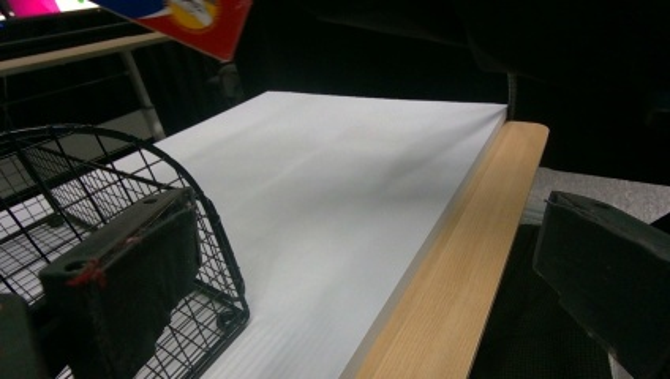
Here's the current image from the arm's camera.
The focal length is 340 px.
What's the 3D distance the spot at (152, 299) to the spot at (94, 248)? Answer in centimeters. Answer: 1.6
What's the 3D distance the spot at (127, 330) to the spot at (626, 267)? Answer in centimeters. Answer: 9.6
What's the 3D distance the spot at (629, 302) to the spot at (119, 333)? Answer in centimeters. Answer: 9.7
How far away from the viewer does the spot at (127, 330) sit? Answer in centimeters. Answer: 6.3
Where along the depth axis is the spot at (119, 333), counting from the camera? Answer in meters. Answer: 0.061
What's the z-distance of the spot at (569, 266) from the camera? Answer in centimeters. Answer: 7.8
